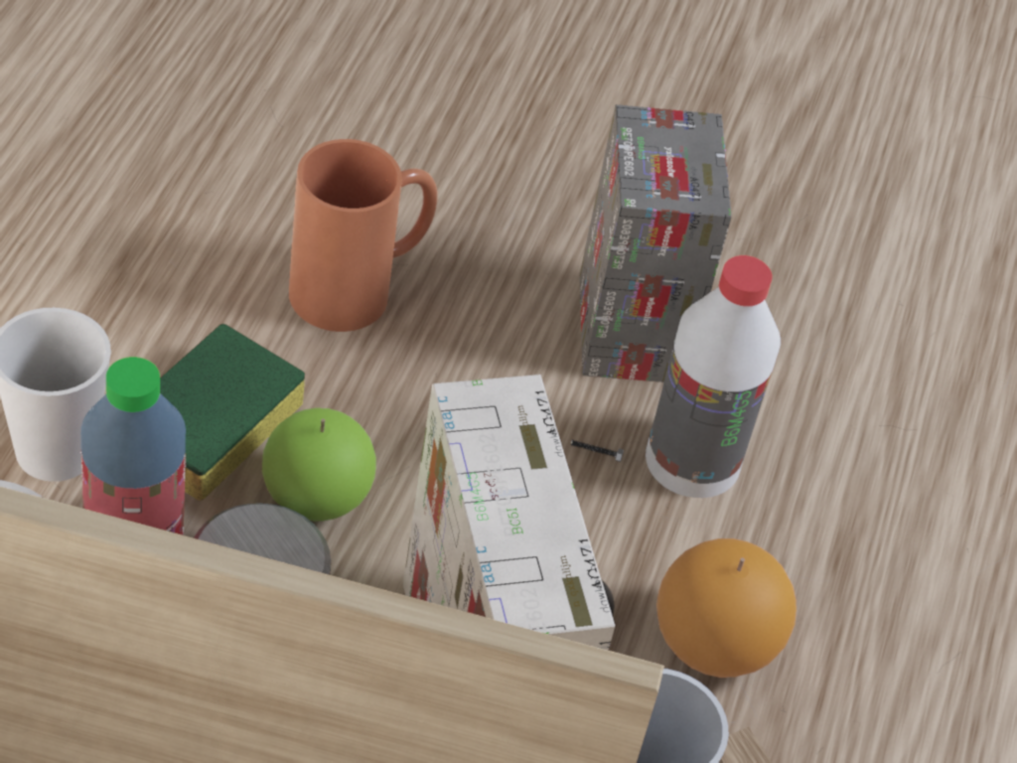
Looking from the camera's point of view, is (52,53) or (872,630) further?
(52,53)

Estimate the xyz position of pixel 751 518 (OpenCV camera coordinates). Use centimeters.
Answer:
(15.7, 8.8, 143.1)

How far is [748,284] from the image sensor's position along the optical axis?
4.326 ft

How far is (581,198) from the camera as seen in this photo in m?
1.61

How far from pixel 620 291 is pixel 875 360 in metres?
0.21

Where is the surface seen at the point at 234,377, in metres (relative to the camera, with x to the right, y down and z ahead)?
(-0.174, -0.003, 1.415)

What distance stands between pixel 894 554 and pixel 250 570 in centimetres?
62.8

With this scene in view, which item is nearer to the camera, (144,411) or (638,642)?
(144,411)

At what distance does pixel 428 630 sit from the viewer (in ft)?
2.95

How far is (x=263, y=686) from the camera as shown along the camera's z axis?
3.147 ft

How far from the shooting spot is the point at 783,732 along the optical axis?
4.351ft

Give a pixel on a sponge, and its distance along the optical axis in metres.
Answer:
(228,403), 1.400 metres

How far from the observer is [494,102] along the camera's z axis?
166.4 centimetres

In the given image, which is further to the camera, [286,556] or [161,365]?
[161,365]

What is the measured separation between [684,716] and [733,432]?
9.13 inches

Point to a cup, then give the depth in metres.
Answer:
[51,366], 1.378 metres

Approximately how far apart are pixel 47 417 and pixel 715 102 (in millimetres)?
617

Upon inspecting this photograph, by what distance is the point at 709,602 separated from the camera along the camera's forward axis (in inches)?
51.01

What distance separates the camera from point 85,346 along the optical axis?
1361 mm
